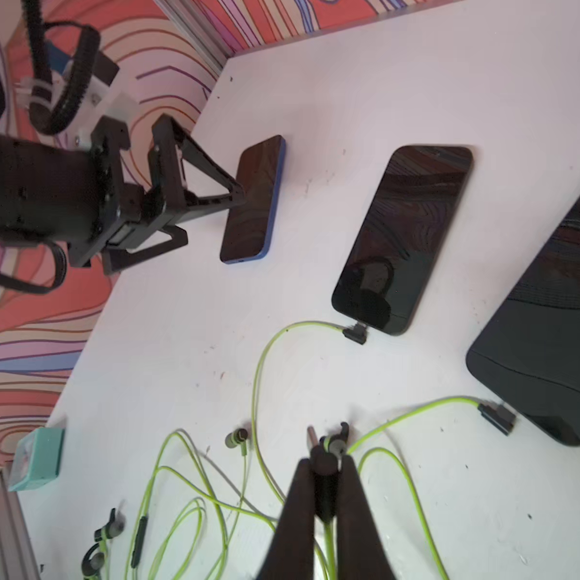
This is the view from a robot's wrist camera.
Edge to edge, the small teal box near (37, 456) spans 0.061 meters.
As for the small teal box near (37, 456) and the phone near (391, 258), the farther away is the small teal box.
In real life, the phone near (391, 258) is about 0.149 meters long.
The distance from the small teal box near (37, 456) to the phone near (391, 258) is 0.494 meters.
